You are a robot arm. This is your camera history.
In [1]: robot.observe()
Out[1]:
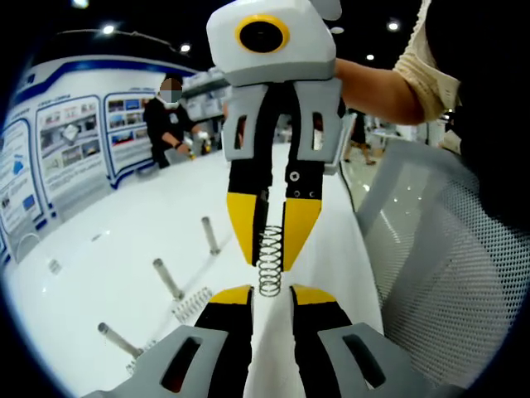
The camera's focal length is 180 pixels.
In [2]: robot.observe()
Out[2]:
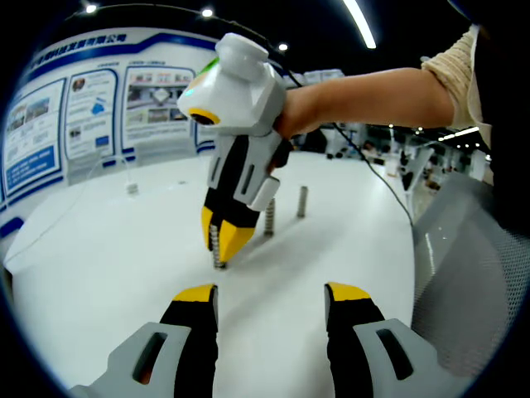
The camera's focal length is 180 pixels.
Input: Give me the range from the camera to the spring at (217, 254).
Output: Around 17.9 cm.
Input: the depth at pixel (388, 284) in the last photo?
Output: Around 15.9 cm.
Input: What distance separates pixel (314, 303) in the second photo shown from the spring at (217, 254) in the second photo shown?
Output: Around 11.3 cm.
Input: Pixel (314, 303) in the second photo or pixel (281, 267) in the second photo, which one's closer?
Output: Pixel (314, 303) in the second photo.
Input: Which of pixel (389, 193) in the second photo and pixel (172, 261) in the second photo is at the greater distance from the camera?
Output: Pixel (389, 193) in the second photo.
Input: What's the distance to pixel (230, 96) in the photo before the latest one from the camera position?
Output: Around 11.1 cm.
